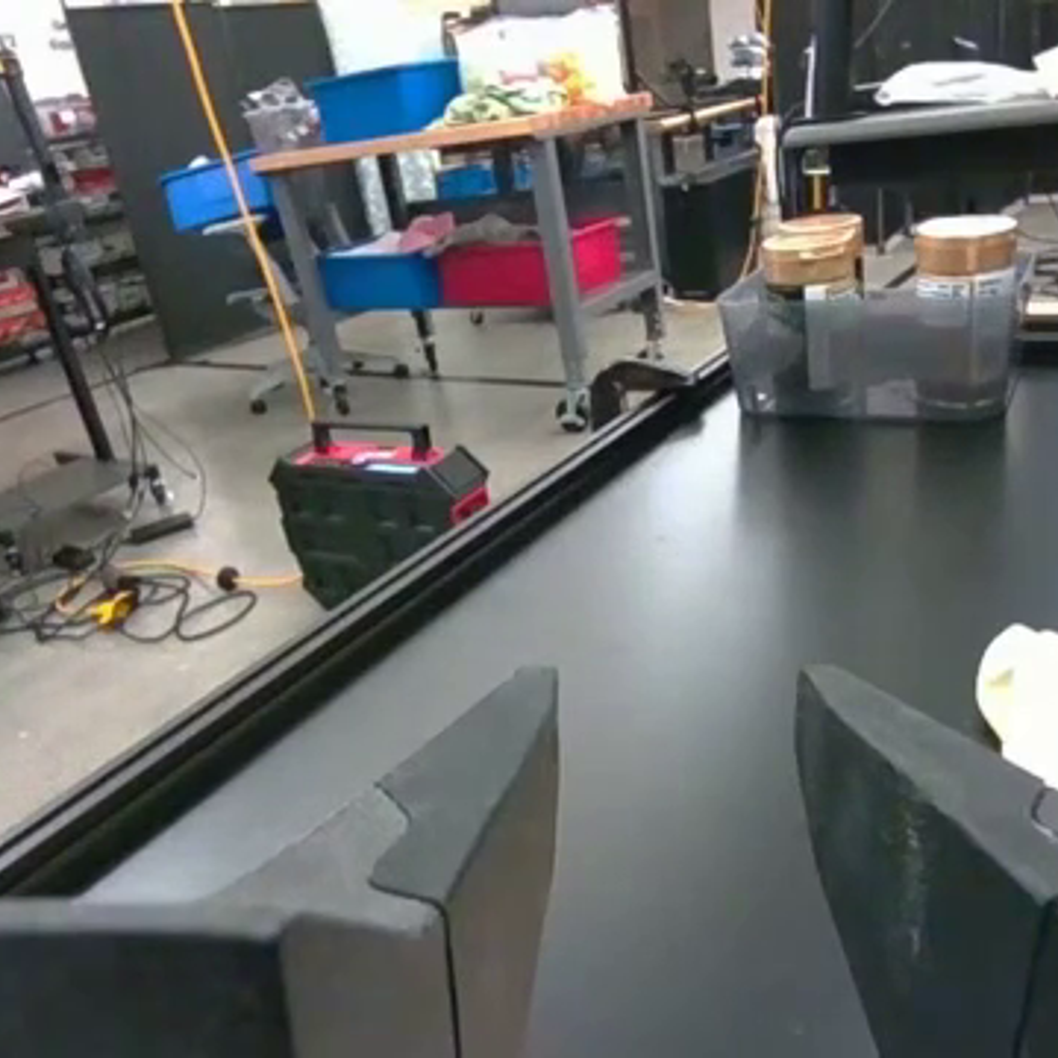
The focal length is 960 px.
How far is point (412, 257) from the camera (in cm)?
337.5
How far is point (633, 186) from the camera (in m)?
3.41
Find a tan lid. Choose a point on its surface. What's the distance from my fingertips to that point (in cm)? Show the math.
Where the fingertips would meet: at (681, 704), depth ≈ 11.0 cm
Tan lid: at (968, 245), depth ≈ 56.6 cm
Forward = object depth - fingertip depth = 56.6 - 11.0 = 45.6 cm
Right of the fingertips ≈ 21.4 cm
Down from the fingertips ≈ -19.4 cm
Distance = sqrt(forward^2 + right^2 + down^2) = sqrt(45.6^2 + 21.4^2 + (-19.4)^2) = 54.0 cm
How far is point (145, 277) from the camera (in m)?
4.49
